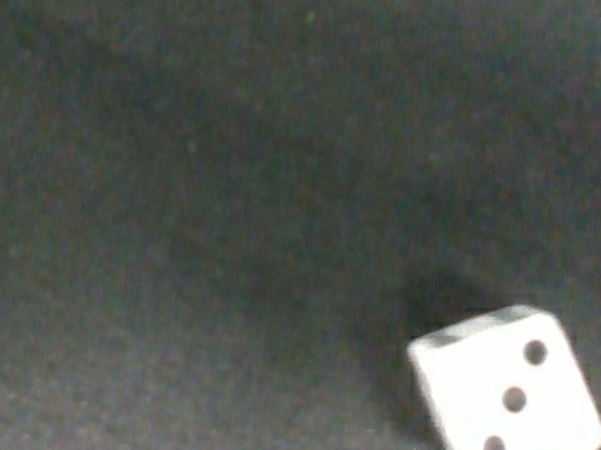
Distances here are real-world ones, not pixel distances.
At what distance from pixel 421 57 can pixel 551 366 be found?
42 millimetres

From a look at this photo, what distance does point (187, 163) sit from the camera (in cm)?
13.4

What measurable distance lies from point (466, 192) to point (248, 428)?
4.1 cm

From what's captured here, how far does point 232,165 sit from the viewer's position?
134 millimetres

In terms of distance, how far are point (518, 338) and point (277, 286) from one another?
0.102 ft

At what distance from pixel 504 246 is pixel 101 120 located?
0.177 feet

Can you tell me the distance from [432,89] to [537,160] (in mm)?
16

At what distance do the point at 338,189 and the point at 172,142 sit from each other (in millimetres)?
22

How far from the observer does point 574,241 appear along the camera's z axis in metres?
0.14

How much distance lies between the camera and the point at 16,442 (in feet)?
0.44

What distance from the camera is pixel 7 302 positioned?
0.436ft

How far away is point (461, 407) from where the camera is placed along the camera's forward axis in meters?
0.12

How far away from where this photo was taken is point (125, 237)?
13.3 centimetres

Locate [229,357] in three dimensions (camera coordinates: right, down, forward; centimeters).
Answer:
(-0.9, 1.7, 13.4)

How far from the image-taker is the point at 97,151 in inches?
5.25

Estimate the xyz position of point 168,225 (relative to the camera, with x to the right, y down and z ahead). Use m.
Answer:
(-0.017, 0.000, 0.133)

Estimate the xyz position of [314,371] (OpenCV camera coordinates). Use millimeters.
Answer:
(2, 19, 134)

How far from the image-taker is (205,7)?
134mm
